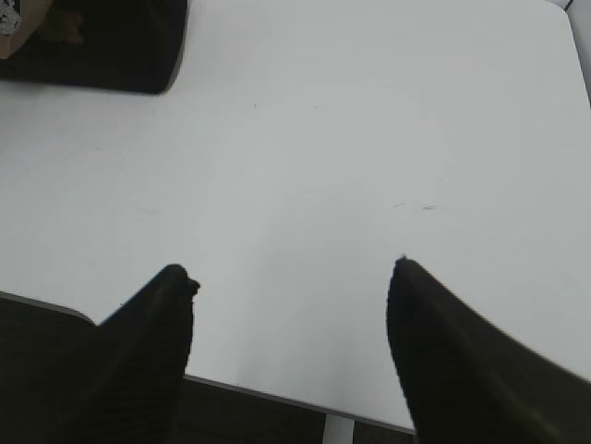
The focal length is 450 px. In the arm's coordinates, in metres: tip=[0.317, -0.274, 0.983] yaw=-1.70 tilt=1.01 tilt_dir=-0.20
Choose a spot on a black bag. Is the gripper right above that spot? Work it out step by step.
Black bag: at (102, 47)
Spot straight below the gripper: (253, 422)
Error right in the image ≈ -0.144 m
Error up in the image ≈ 0.295 m
Image right, in the arm's axes = (cos(yaw), sin(yaw)) = (cos(-1.70), sin(-1.70)) = (-0.129, -0.992)
Image up, in the arm's axes = (-sin(yaw), cos(yaw)) = (0.992, -0.129)
Move = error right × image right + error up × image up = -0.144 × (-0.129, -0.992) + 0.295 × (0.992, -0.129) = (0.311, 0.105) m
Goal = tip + move = (0.317, -0.274) + (0.311, 0.105) = (0.628, -0.169) m
Distance to move = √(0.311² + 0.105²) = 0.328 m
Lined up (within 0.02 m)? 0.328 ≥ 0.02, so no
